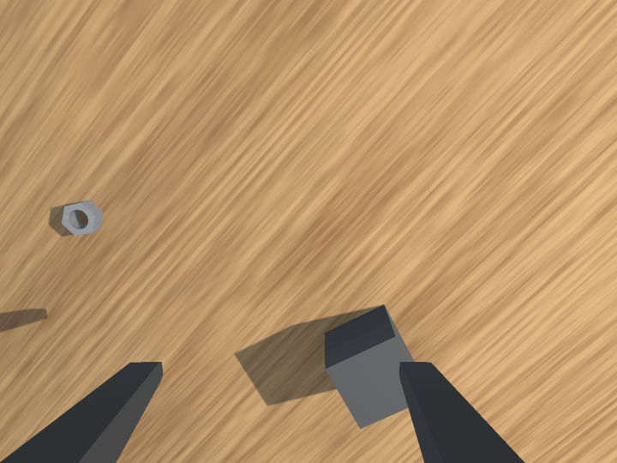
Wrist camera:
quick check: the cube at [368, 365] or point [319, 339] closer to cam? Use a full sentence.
Of point [319, 339] and the cube at [368, 365], the one nearer the lens is the cube at [368, 365].
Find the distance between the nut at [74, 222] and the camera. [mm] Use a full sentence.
The photo places the nut at [74, 222] at a depth of 220 mm.
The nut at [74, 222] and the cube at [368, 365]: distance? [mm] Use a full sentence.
Taking depth into account, the nut at [74, 222] and the cube at [368, 365] are 166 mm apart.
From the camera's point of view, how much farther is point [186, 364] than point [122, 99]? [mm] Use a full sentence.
Along the optical axis, point [186, 364] is offset behind point [122, 99] by 34 mm.
